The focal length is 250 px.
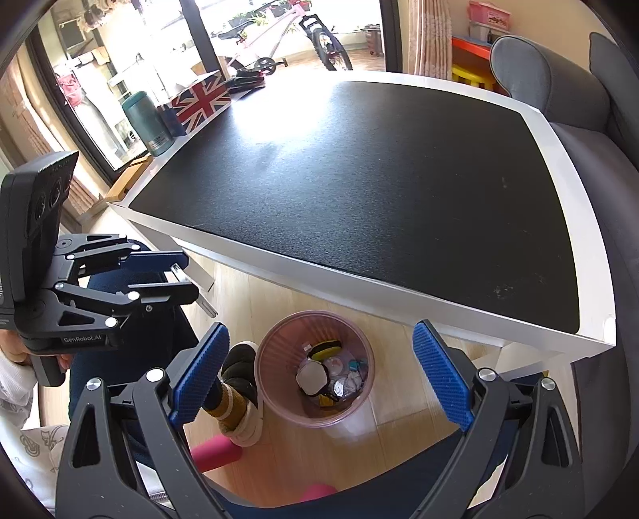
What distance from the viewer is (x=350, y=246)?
0.208 metres

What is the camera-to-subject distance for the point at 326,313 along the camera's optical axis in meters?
0.437

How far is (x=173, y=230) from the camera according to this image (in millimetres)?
288

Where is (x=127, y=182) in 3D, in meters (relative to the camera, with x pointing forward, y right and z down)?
(0.368, -0.389, -0.156)

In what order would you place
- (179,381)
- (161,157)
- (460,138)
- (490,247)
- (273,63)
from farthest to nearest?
(273,63) → (161,157) → (460,138) → (490,247) → (179,381)

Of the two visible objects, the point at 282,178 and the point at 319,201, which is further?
the point at 282,178

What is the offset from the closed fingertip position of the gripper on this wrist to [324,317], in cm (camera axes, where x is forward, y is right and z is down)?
(31.5, 0.8, 7.0)

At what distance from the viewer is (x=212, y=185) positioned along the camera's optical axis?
0.300m

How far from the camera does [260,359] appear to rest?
1.335 feet

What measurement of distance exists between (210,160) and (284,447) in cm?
64.1

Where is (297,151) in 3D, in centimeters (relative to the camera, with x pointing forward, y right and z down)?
(30.1, -2.9, -14.1)

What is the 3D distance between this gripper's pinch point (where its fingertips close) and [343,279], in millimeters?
80

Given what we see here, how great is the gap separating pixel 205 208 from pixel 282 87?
402 millimetres

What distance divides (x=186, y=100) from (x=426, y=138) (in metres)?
0.484

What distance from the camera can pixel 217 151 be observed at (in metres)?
0.352

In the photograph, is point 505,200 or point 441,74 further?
point 441,74

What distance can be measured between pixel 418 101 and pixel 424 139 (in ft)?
0.460

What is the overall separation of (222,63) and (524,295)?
166.6 cm

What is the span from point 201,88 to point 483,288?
2.048 feet

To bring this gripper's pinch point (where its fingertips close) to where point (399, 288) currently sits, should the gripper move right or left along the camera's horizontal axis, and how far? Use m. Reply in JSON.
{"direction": "right", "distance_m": 0.061}

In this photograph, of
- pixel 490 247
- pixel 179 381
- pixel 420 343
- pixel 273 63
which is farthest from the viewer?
pixel 273 63

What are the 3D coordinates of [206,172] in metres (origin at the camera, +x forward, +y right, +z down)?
(0.322, -0.167, -0.128)

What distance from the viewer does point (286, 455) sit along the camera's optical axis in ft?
1.505

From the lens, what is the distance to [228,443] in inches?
17.72

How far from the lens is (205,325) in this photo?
0.705m

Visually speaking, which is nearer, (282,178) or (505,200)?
(505,200)

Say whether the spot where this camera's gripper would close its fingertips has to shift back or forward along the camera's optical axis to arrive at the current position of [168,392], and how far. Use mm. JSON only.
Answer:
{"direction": "back", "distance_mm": 66}
